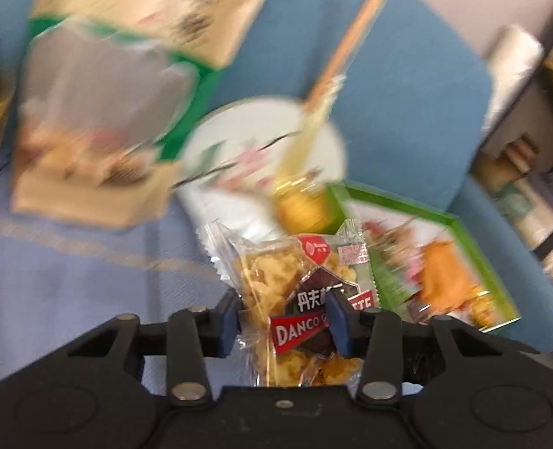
From the camera's viewpoint, the closer of the galette packet seen at (303, 305) and the blue sofa seat seen at (58, 270) is the galette packet.
The distance between the lens and the green snack box seen at (444, 270) is 0.34 m.
Measured point to point, the spot at pixel (239, 101) and the blue sofa seat seen at (58, 270) are 0.21 m apart.
The spot at pixel (239, 101) appears at a camera distance of 0.28 m.
The depth of the spot at pixel (41, 86) is 0.17 m.
